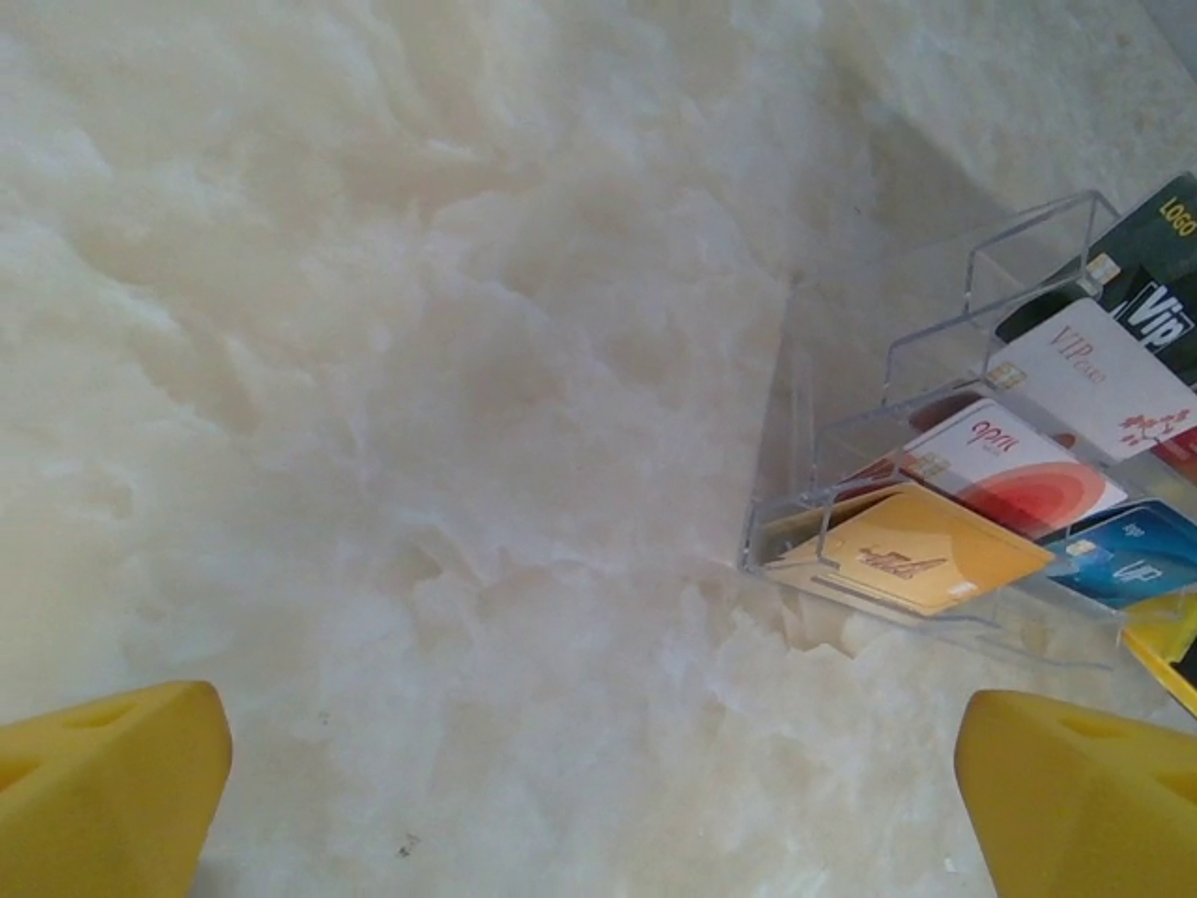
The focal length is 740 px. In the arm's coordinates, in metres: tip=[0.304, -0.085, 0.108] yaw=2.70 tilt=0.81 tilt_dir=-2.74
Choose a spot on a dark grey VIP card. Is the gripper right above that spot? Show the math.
Dark grey VIP card: pixel (1145, 260)
Where the gripper would land: (356, 639)
Offset right in the image ≈ 0.156 m
Offset up in the image ≈ 0.093 m
Image right, in the arm's axes = (cos(yaw), sin(yaw)) = (cos(2.70), sin(2.70)) = (-0.904, 0.427)
Image up, in the arm's axes = (-sin(yaw), cos(yaw)) = (-0.427, -0.904)
Move = offset right * image right + offset up * image up = 0.156 * (-0.904, 0.427) + 0.093 * (-0.427, -0.904) = (-0.181, -0.017) m
New position = tip + move = (0.304, -0.085) + (-0.181, -0.017) = (0.123, -0.102) m
Distance to move = sqrt((-0.181)^2 + (-0.017)^2) = 0.182 m
Lined up (within 0.02 m)? 0.182 >= 0.02, so no
